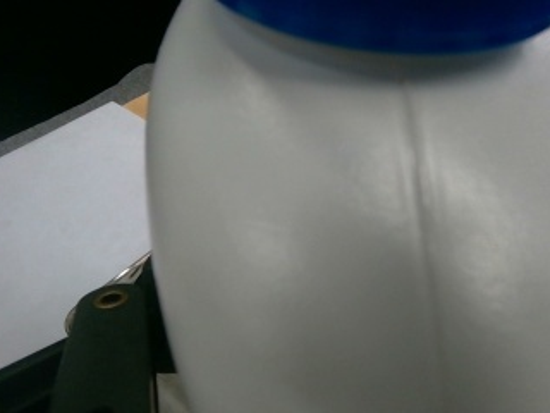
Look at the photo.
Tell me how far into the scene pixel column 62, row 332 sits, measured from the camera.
around 27.8 centimetres
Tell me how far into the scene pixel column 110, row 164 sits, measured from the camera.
around 39.5 centimetres
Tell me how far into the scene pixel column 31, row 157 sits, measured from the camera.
around 39.7 centimetres
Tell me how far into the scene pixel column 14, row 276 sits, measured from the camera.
around 30.7 centimetres
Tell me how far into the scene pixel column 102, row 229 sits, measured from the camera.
around 34.0 centimetres
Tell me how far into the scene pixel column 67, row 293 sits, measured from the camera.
around 29.8 centimetres
